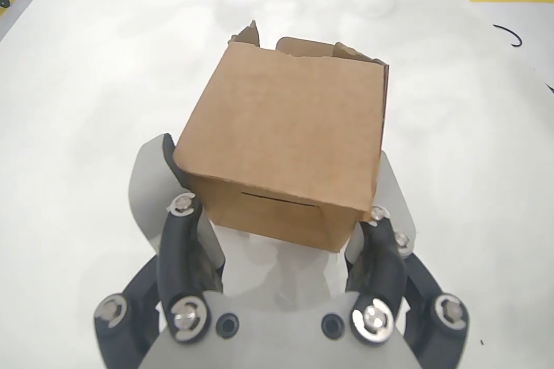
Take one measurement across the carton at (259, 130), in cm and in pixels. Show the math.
Actual size ≈ 8.1 cm
Edge pixels: (192, 113), (379, 162)
Size in the image = √((379 - 192)² + (162 - 113)²) = 193 px
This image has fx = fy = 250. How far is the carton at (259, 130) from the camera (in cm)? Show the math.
Depth = focal length · actual size / size in the image = 250 · 8.1 / 193 = 10.5 cm
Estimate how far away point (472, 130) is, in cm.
20.4
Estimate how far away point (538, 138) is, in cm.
20.0
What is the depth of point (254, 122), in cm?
10.4
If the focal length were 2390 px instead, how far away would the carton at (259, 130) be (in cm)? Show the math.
Depth = focal length · actual size / size in the image = 2390 · 8.1 / 193 = 100.3 cm
